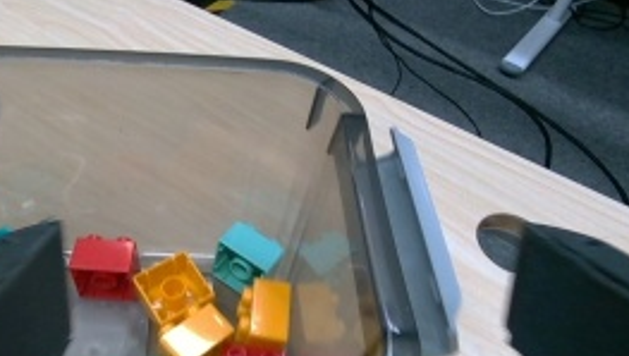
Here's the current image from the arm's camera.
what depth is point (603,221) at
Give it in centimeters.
38.7 centimeters

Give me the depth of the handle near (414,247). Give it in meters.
0.183 meters

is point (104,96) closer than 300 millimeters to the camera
yes

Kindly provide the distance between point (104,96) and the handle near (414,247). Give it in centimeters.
15.1 centimeters

